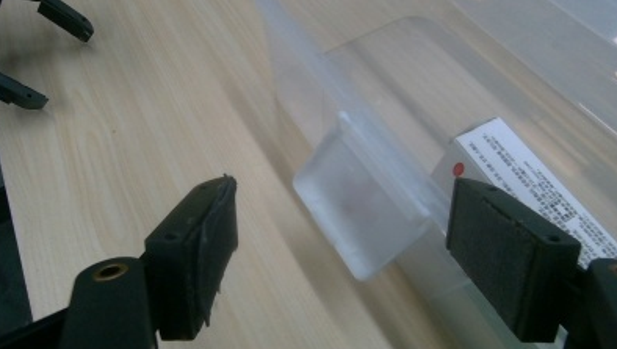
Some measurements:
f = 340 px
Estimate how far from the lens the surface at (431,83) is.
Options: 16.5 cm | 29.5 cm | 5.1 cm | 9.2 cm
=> 29.5 cm
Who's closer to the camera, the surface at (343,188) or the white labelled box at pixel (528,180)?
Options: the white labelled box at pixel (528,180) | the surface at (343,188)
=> the white labelled box at pixel (528,180)
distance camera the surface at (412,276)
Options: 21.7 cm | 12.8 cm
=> 21.7 cm
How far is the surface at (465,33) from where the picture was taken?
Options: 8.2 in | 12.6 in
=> 12.6 in
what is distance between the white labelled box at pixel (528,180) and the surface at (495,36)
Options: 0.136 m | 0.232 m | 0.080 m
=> 0.232 m
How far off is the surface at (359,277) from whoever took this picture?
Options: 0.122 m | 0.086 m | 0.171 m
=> 0.171 m
